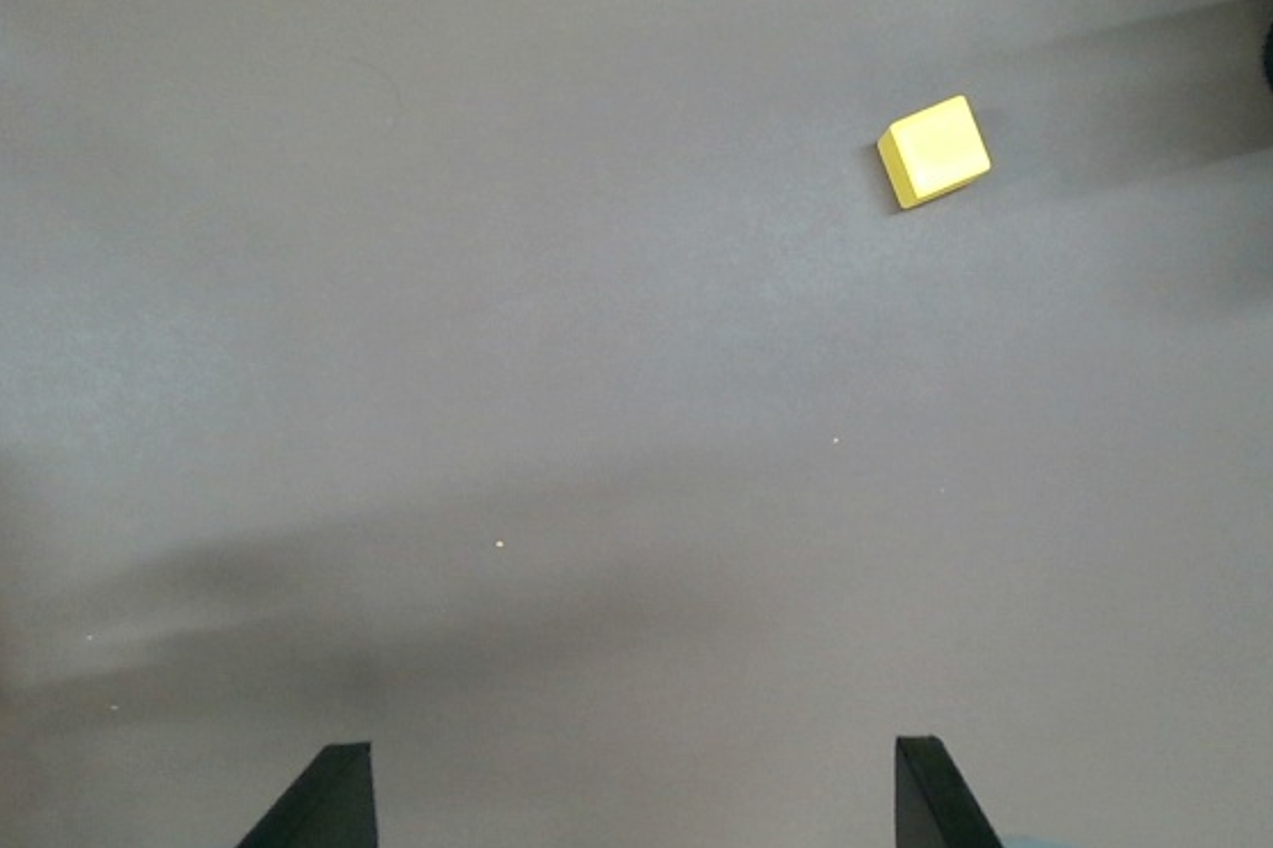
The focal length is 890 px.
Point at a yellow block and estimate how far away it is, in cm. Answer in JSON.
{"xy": [935, 149], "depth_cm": 54.7}
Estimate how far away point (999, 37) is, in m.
0.582
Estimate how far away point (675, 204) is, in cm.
59.8
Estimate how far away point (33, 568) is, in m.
0.637
